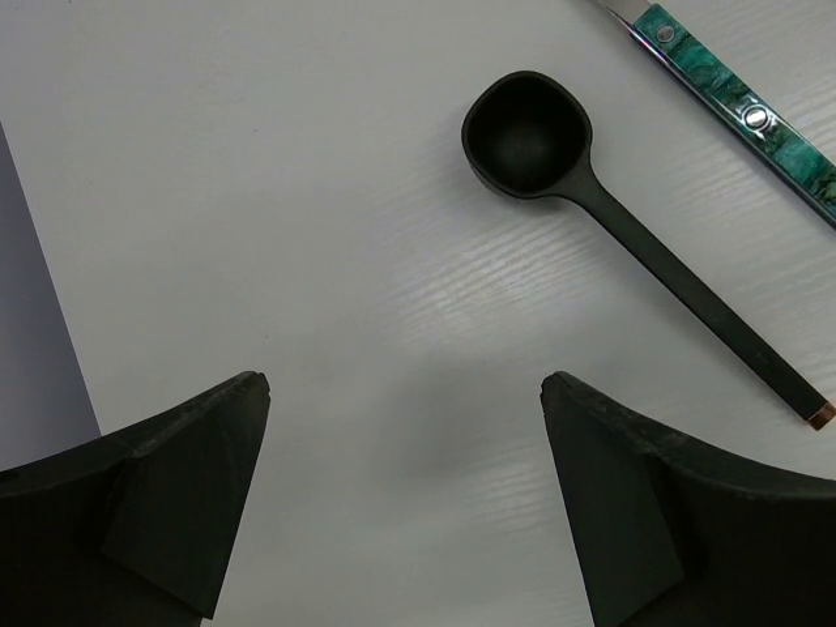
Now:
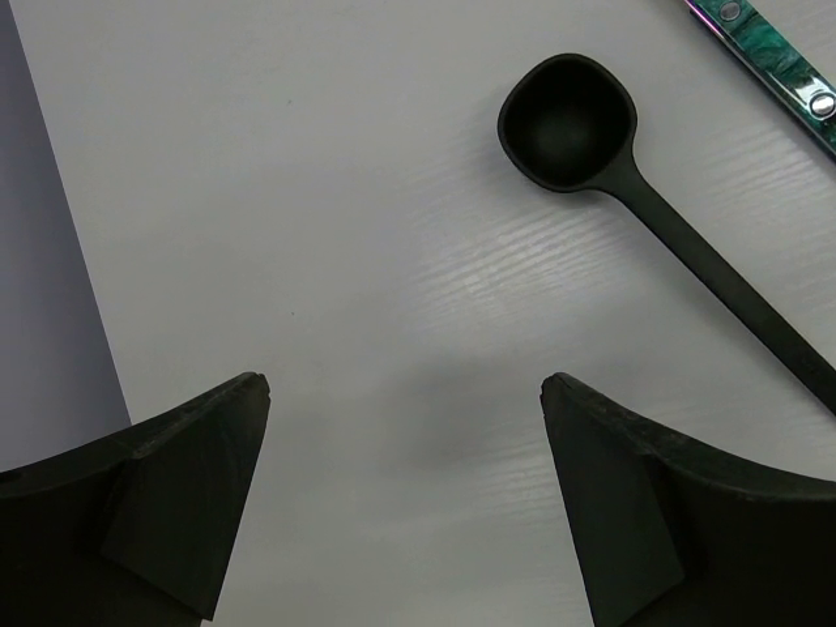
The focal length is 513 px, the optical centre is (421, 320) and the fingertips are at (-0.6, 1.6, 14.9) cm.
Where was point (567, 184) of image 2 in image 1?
[529, 191]
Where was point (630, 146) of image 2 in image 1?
[587, 156]
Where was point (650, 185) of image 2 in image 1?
[607, 191]
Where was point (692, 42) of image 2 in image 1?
[635, 62]
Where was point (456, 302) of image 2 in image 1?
[426, 318]
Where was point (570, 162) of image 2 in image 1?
[531, 172]
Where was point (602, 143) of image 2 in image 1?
[561, 153]
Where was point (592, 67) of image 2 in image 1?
[547, 83]
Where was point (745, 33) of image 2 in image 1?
[680, 53]
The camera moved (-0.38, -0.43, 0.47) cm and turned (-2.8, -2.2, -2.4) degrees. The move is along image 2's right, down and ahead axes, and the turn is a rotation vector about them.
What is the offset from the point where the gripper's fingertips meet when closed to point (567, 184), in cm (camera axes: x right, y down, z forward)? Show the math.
Match in image 1: (529, 191)
Lens distortion: small, but there's too little parallax to triangulate reliably
Depth by eye: about 19.2 cm
Right of the camera = (x - centre x) * depth / focal length = (567 - 421) * 19.2 / 513 = 5.5 cm
Down from the camera = (y - centre y) * depth / focal length = (184 - 320) * 19.2 / 513 = -5.1 cm
Offset = (right, down, depth) - fingertips = (5.5, -5.1, 19.2) - (-0.6, 1.6, 14.9) = (6.1, -6.7, 4.3) cm
Would closing now pinch that exact spot? no
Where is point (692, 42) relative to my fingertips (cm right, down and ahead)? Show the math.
Match in image 1: (635, 62)
Lens distortion: small, but there's too little parallax to triangulate reliably
Depth by eye: about 19.3 cm
Right of the camera: about 10.4 cm
Down from the camera: about -10.6 cm
Offset = (right, down, depth) - fingertips = (10.4, -10.6, 19.3) - (-0.6, 1.6, 14.9) = (11.0, -12.2, 4.4) cm
Would closing now pinch that exact spot? no
